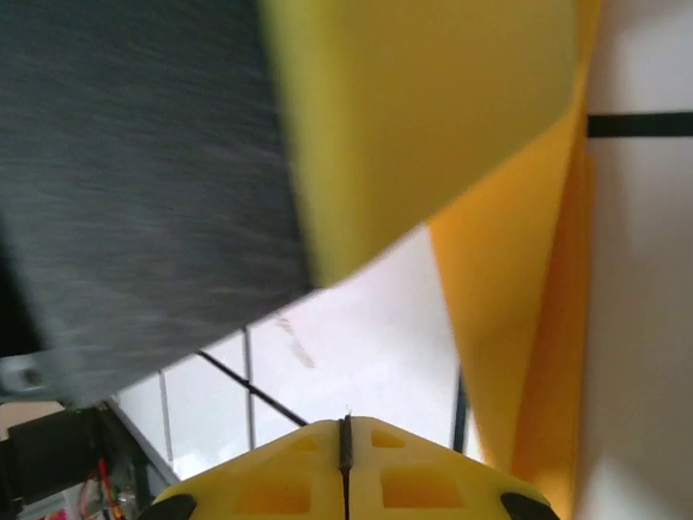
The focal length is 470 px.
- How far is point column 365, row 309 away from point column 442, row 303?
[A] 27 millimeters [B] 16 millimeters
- [A] 27 millimeters
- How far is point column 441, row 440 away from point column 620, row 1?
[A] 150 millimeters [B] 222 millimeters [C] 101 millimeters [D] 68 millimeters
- [C] 101 millimeters
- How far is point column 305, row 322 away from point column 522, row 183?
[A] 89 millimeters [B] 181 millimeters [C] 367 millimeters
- [A] 89 millimeters
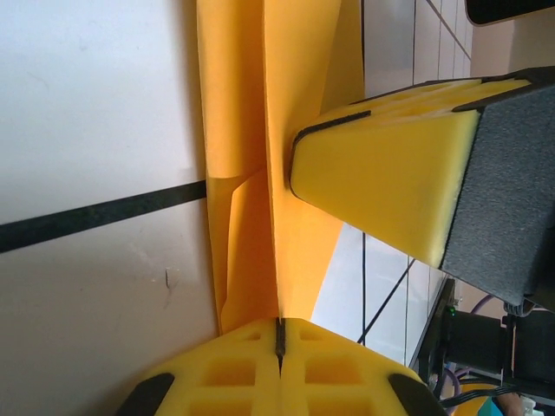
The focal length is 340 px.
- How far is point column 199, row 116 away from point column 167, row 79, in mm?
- 11 millimeters
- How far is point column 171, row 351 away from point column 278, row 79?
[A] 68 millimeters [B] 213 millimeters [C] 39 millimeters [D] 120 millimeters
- [A] 68 millimeters
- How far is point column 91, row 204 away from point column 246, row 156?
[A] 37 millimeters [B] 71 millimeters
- [A] 37 millimeters
